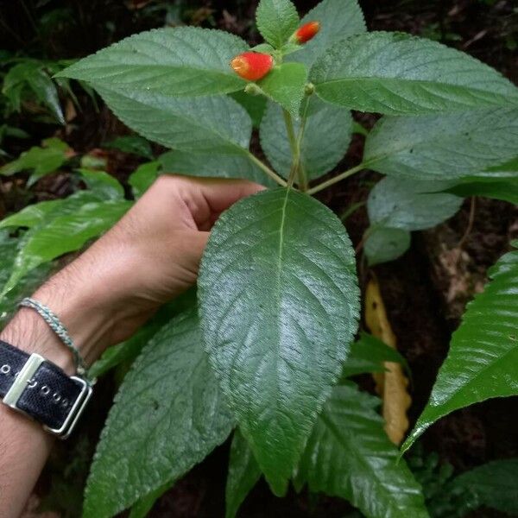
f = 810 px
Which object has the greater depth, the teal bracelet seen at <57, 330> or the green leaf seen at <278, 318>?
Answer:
teal bracelet
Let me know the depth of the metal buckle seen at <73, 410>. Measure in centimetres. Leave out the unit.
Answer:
52.3
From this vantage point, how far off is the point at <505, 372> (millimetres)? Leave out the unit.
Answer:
383
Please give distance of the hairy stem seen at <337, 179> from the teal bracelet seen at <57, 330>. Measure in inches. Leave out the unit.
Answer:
8.1
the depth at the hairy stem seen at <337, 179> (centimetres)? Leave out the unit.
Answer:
49.3
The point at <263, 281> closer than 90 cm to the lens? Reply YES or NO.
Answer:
YES.
